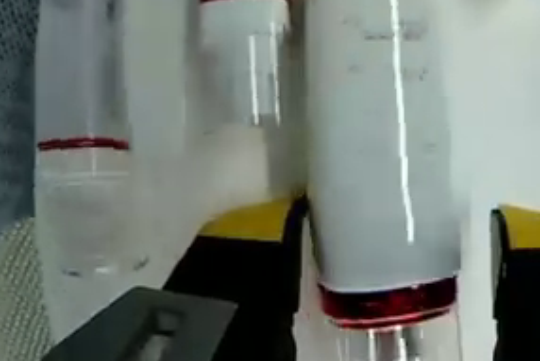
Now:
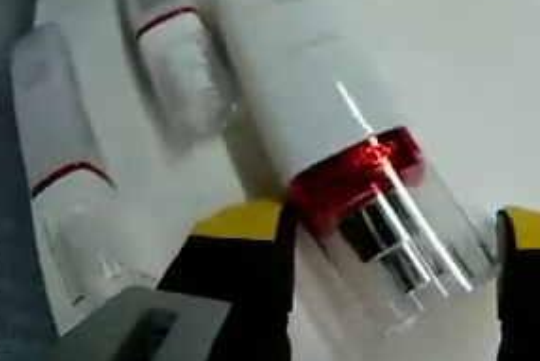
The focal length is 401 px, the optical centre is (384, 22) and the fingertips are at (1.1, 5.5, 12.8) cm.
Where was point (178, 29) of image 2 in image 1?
[253, 15]
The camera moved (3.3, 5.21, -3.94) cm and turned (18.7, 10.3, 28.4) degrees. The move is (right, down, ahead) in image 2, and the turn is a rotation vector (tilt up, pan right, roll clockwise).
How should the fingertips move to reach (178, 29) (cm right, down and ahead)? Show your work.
Same point in image 1: (253, 15)
Lens distortion: large, but it has little effect on this depth
With the camera's turn undone = (253, 15) rotated by (-18.7, -10.3, -28.4) degrees = (205, 245)
Disparity in y = 245 - 29 = 216 px
Pixels from centre = 245 - 22 = 223 px
Depth = (focal length * move down - pixels from centre * move ahead) / disparity = (401 * 5.21 - 223 * (-3.94)) / 216 = (2089.21 - (-878.62)) / 216 = 2967.83 / 216 = 13.7 cm
Right of the camera ≈ -7.7 cm
Down from the camera ≈ 0.2 cm
From the fingertips = (right, down, depth) - fingertips = (-7.7, 0.2, 13.7) - (1.1, 5.5, 12.8) = (-8.8, -5.3, 0.9) cm
Between the fingers? no
